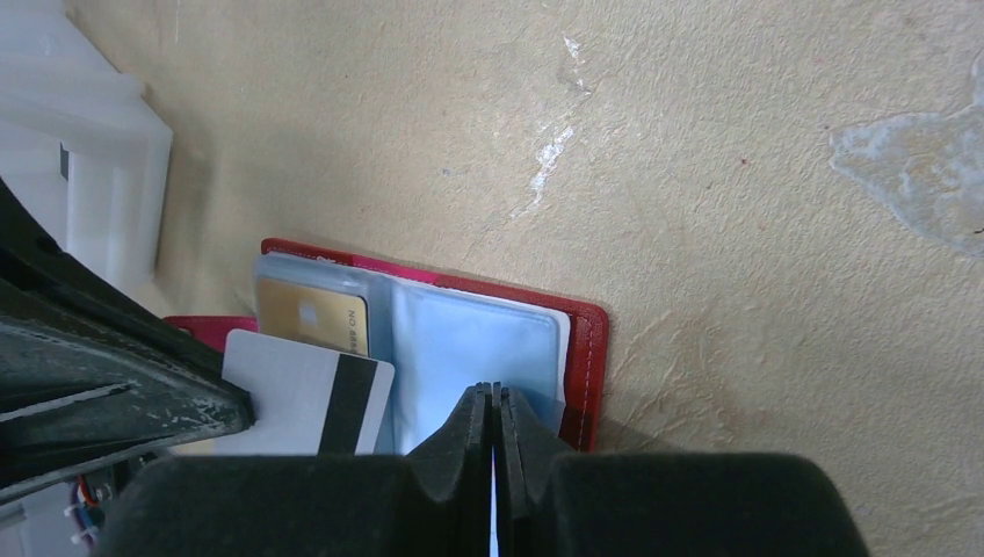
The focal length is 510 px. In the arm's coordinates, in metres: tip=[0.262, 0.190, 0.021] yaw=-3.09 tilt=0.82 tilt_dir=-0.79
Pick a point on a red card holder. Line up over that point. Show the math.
Red card holder: pixel (588, 318)
Going straight down, the gripper lands at: (520, 392)
Error right in the image ≈ 0.024 m
Error up in the image ≈ 0.028 m
Image right, in the arm's axes = (cos(yaw), sin(yaw)) = (cos(-3.09), sin(-3.09)) = (-0.999, -0.052)
Image up, in the arm's axes = (-sin(yaw), cos(yaw)) = (0.052, -0.999)
Move = error right × image right + error up × image up = 0.024 × (-0.999, -0.052) + 0.028 × (0.052, -0.999) = (-0.023, -0.029) m
New position = tip + move = (0.262, 0.190) + (-0.023, -0.029) = (0.239, 0.161) m
Distance to move = √((-0.023)² + (-0.029)²) = 0.037 m
Lined up before moving (within 0.02 m)? 0.037 ≥ 0.02, so no
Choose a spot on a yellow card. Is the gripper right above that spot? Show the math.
Yellow card: pixel (305, 313)
Going straight down, the gripper lands at: (520, 392)
Error right in the image ≈ -0.078 m
Error up in the image ≈ 0.020 m
Image right, in the arm's axes = (cos(yaw), sin(yaw)) = (cos(-3.09), sin(-3.09)) = (-0.999, -0.052)
Image up, in the arm's axes = (-sin(yaw), cos(yaw)) = (0.052, -0.999)
Move = error right × image right + error up × image up = -0.078 × (-0.999, -0.052) + 0.020 × (0.052, -0.999) = (0.079, -0.016) m
New position = tip + move = (0.262, 0.190) + (0.079, -0.016) = (0.341, 0.174) m
Distance to move = √(0.079² + (-0.016)²) = 0.081 m
Lined up (within 0.02 m)? 0.081 ≥ 0.02, so no
